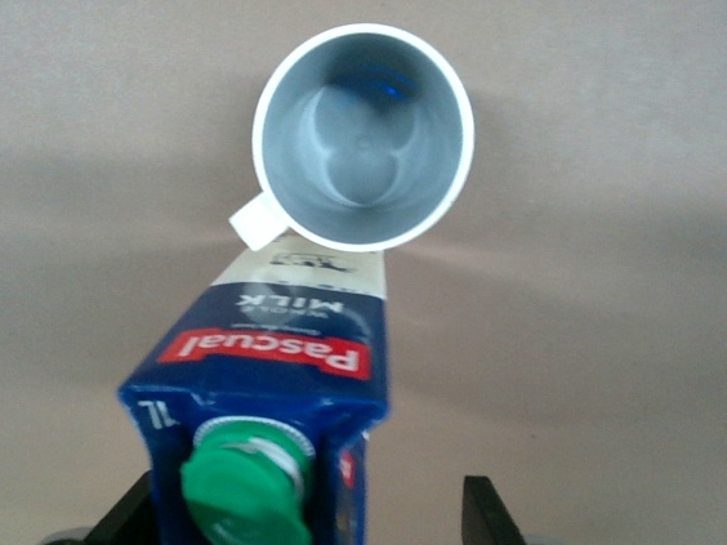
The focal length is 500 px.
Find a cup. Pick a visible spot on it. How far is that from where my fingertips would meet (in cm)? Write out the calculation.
Where the fingertips would meet: pixel (318, 503), depth ≈ 16.4 cm
Cup: pixel (361, 135), depth ≈ 27.4 cm
Ahead = object depth - fingertip depth = 27.4 - 16.4 = 11.0 cm
Right of the fingertips ≈ 1.7 cm
Down from the fingertips ≈ -16.1 cm
Total distance = sqrt(ahead^2 + right^2 + down^2) = sqrt(11.0^2 + 1.7^2 + (-16.1)^2) = 19.6 cm
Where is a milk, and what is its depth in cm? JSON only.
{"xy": [271, 388], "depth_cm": 11.2}
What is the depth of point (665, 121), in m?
0.268
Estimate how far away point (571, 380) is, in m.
0.321
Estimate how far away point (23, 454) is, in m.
0.356
